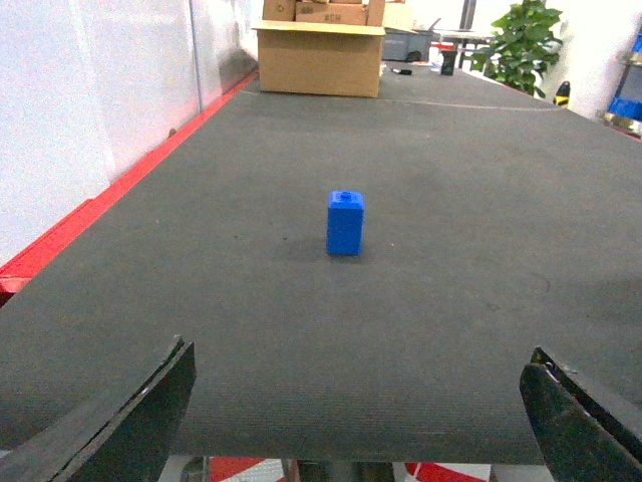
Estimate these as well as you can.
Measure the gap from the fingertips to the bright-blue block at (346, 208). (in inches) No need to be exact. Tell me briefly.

17 inches, roughly.

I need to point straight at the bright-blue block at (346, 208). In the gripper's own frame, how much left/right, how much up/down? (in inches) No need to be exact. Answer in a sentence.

It's 1 inch right and 6 inches down in the gripper's frame.

